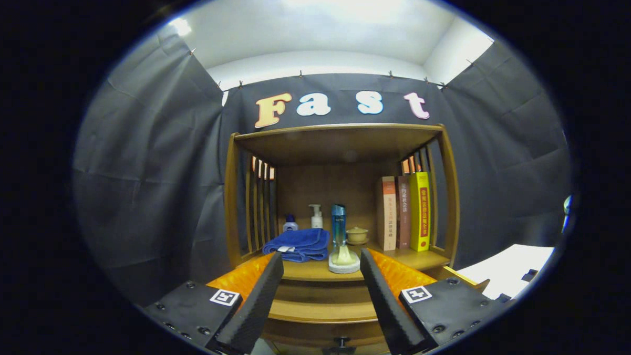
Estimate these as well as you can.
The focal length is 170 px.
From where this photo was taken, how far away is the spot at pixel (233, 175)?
Roughly 41.4 cm.

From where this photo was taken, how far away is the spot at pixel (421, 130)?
Roughly 37.6 cm.

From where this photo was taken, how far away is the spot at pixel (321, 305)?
Roughly 31.1 cm.

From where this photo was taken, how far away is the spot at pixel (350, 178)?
Roughly 72.2 cm.

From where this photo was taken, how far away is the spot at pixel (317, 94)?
Roughly 123.7 cm.

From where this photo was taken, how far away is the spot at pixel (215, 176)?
Roughly 105.1 cm.

